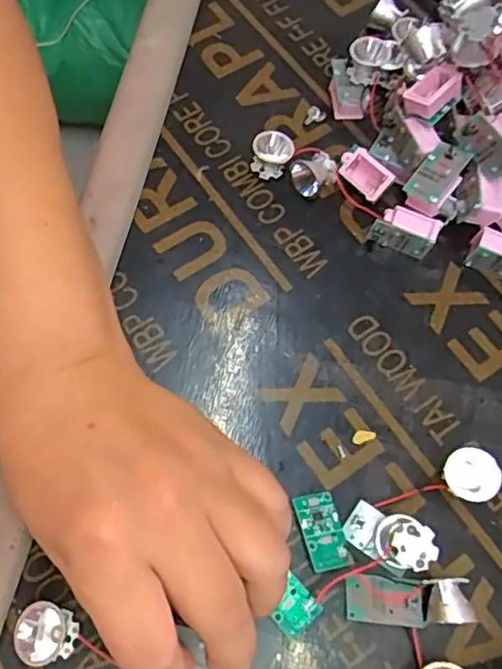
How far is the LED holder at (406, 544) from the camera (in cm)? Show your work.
Opposite edges: (374, 547), (438, 547)
Physical size ≈ 2.9 cm
Apparent size = 438 - 374 = 64 px
Focal length ≈ 600 px
Distance = focal length × physical size / apparent size = 600 × 2.9 / 64 = 27.2 cm
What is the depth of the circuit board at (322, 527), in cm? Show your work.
Opposite edges: (310, 493), (333, 571)
Physical size ≈ 3.7 cm
Apparent size = √((333 - 310)² + (571 - 493)²) = 81 px
Distance = focal length × physical size / apparent size = 600 × 3.7 / 81 = 27.4 cm
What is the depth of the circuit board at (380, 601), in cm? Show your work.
Opposite edges: (344, 597), (422, 605)
Physical size ≈ 3.5 cm
Apparent size = √((422 - 344)² + (605 - 597)²) = 78 px
Distance = focal length × physical size / apparent size = 600 × 3.5 / 78 = 26.9 cm
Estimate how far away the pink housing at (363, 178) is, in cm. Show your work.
Opposite edges: (343, 153), (385, 192)
Physical size ≈ 3.2 cm
Apparent size = √((385 - 343)² + (192 - 153)²) = 57 px
Distance = focal length × physical size / apparent size = 600 × 3.2 / 57 = 33.7 cm
